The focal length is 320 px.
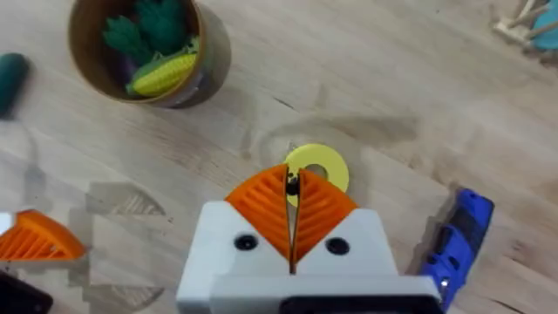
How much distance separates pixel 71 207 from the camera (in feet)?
1.395

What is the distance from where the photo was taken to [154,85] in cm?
34.4

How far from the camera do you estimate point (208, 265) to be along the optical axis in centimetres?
12.6

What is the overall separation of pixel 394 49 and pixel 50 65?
44.7cm

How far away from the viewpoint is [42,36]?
1.348 ft

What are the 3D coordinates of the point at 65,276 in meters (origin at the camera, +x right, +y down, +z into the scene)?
(-0.294, 0.168, 0.431)

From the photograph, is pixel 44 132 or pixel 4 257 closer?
pixel 4 257

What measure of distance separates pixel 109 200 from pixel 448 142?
457 mm

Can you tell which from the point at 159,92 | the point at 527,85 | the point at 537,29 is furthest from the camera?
the point at 527,85

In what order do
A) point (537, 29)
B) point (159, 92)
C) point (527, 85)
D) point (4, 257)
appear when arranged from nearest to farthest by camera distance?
point (4, 257) → point (159, 92) → point (537, 29) → point (527, 85)

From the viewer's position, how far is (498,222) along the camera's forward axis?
43.1 cm

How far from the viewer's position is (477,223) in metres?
0.393

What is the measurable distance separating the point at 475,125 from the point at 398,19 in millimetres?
172

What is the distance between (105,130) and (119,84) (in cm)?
8.5

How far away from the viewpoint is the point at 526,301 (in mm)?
437

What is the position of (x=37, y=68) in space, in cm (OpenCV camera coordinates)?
(-31.8, -10.9, 41.3)

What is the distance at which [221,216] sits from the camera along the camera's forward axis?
0.496 feet

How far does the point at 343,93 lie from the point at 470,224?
22.6 centimetres

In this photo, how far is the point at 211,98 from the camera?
0.417 m

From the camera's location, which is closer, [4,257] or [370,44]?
[4,257]

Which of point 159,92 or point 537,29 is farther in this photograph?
point 537,29

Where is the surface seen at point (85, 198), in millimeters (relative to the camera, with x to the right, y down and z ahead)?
(-263, 62, 425)

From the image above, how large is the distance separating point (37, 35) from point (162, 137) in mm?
206
